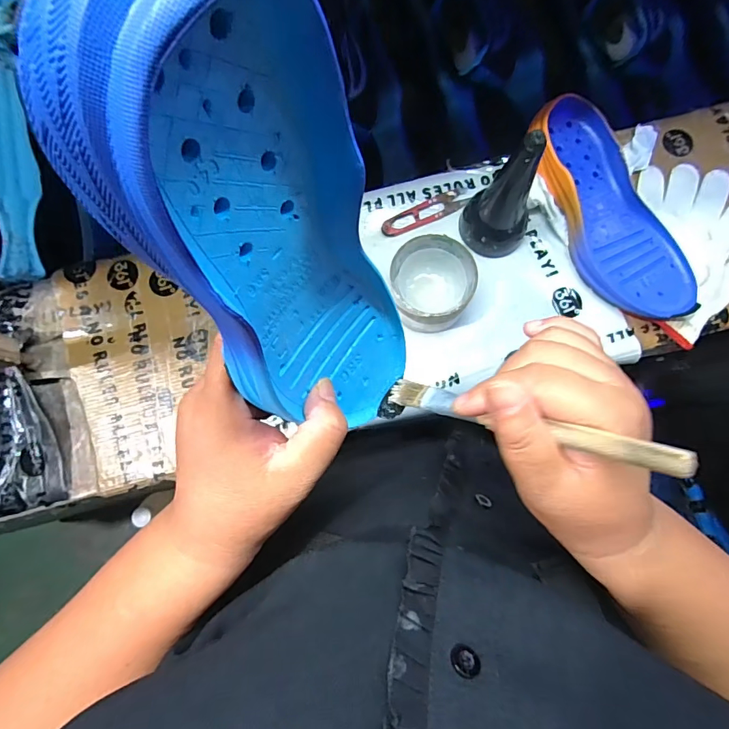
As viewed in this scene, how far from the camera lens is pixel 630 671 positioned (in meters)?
0.179

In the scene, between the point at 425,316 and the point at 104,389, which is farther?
the point at 104,389

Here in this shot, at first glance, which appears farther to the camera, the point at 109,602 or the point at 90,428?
the point at 90,428

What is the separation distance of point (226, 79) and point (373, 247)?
372mm

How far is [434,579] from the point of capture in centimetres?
19.3

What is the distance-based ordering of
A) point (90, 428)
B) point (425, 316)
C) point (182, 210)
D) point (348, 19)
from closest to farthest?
point (182, 210)
point (425, 316)
point (90, 428)
point (348, 19)

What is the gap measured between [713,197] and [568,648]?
1.680ft

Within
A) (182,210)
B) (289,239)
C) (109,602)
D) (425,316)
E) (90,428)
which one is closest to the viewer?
(182,210)

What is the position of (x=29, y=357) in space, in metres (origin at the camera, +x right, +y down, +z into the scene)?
(-0.331, -0.006, 0.449)

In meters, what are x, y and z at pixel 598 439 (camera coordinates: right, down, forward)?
(0.098, 0.031, 0.182)

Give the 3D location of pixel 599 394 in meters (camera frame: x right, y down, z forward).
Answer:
(0.105, 0.013, 0.193)

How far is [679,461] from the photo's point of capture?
16.0 centimetres

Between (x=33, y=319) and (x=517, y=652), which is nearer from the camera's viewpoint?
(x=517, y=652)

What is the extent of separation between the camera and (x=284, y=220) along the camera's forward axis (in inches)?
6.28

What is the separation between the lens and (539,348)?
0.215 meters

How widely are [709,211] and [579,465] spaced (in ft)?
1.464

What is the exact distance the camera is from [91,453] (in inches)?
17.97

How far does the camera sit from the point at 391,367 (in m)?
0.277

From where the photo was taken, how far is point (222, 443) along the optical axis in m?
0.205

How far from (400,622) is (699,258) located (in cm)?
49.3

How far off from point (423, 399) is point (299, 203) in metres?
0.136

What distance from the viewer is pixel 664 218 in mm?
475

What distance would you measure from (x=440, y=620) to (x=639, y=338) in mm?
405
